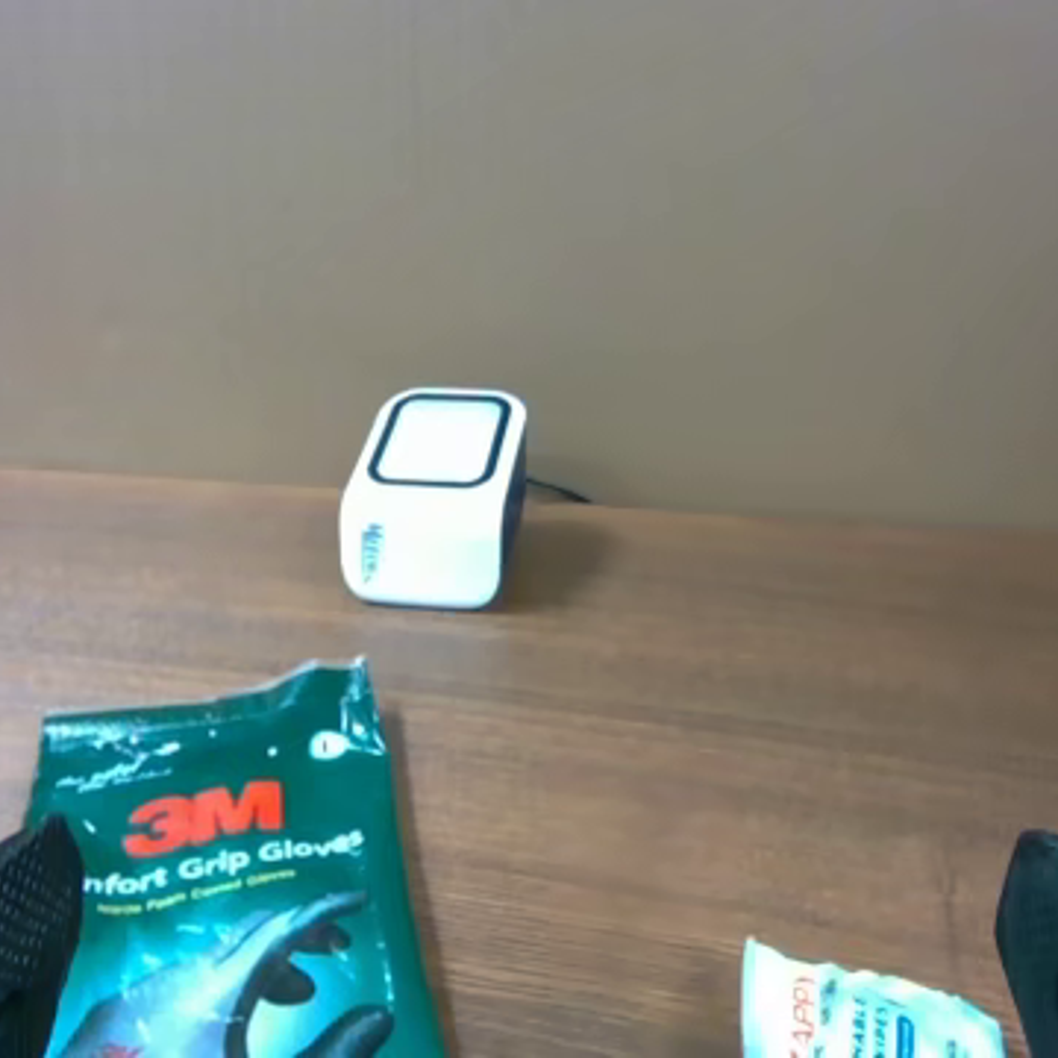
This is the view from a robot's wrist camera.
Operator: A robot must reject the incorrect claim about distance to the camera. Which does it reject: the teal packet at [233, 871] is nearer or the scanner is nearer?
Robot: the scanner is nearer
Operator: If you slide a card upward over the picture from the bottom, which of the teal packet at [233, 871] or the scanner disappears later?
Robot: the scanner
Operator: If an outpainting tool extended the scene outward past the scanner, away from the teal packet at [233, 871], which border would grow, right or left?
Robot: right
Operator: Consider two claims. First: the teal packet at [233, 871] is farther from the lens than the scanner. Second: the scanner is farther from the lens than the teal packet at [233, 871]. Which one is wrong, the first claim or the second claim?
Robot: the first claim
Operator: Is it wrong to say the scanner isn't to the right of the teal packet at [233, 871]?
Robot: yes
